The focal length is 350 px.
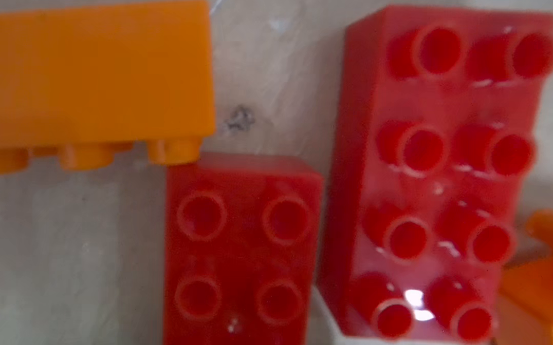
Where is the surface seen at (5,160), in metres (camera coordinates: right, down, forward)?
(-0.047, -0.002, 0.052)

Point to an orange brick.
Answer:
[8,79]

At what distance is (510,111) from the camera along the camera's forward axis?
7.7cm

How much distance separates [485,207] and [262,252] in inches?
1.81

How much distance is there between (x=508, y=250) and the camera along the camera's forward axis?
0.076 m

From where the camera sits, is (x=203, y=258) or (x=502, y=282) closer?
(x=203, y=258)

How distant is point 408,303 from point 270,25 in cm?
6.4

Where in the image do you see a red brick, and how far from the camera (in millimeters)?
(236, 304), 70 millimeters

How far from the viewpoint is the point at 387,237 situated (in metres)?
0.072

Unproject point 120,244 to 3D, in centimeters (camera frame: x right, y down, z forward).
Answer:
(-4.2, 1.8, 8.5)

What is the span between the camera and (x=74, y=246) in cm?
8.3

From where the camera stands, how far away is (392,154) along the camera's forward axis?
7.1 centimetres

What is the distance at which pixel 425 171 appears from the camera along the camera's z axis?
0.072m

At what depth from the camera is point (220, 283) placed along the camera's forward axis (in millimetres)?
69

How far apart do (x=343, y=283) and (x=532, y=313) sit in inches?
1.69

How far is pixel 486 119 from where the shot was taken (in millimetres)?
76

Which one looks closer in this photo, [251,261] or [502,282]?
[251,261]

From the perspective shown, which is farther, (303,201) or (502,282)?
(502,282)
